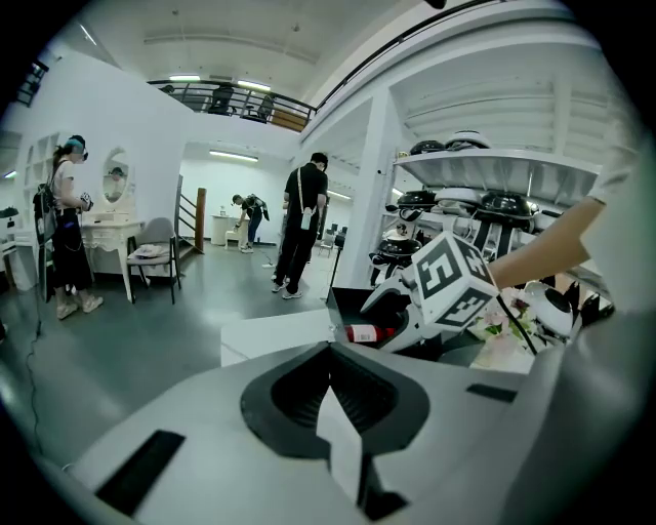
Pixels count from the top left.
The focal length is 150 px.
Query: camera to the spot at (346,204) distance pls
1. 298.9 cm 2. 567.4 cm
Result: 2.
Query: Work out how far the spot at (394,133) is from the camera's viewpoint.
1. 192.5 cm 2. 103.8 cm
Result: 2.
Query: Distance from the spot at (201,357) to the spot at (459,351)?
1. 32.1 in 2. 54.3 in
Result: 2.
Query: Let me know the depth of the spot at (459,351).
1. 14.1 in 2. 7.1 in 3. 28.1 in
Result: 2.
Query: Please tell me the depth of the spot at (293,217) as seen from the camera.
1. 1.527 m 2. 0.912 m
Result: 1.
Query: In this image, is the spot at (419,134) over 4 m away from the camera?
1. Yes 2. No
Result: 2.
